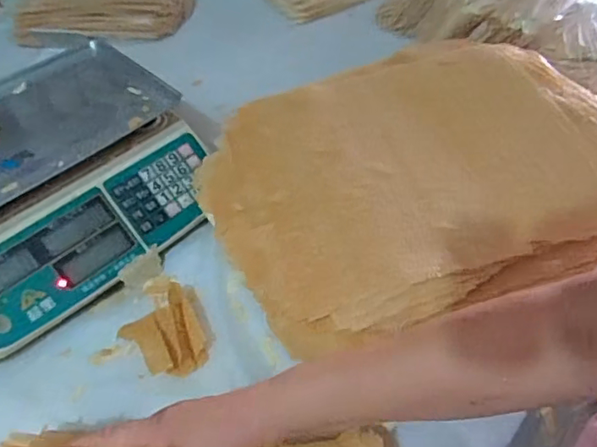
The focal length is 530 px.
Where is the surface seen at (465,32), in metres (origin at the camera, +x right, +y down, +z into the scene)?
(0.259, -0.296, 0.773)

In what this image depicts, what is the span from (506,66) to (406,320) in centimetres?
35.5

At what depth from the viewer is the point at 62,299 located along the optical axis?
583mm

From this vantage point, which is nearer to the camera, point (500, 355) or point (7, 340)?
point (500, 355)

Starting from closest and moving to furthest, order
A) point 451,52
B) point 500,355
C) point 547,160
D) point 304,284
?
1. point 500,355
2. point 304,284
3. point 547,160
4. point 451,52

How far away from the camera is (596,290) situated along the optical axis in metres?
0.33

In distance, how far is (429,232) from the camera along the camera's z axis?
47.3 centimetres

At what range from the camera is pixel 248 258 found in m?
0.51

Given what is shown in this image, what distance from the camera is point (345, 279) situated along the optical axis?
0.45 metres

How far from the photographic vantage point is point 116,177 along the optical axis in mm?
615

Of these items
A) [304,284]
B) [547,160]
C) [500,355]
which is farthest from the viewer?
[547,160]

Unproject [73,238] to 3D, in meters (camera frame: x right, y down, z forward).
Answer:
(-0.240, 0.013, 0.593)

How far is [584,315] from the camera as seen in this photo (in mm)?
329

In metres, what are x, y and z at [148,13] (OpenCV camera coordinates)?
(-0.265, -0.376, 0.920)

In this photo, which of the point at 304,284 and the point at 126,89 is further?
the point at 126,89

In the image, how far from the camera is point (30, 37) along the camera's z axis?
37.15 inches

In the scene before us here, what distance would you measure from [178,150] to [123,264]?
14.5 centimetres

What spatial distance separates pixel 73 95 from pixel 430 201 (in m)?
0.47

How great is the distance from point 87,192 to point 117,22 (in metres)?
0.46

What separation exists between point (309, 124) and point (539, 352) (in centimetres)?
32.6

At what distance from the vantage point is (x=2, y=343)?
1.830 feet

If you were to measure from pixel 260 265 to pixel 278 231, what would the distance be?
1.39 inches
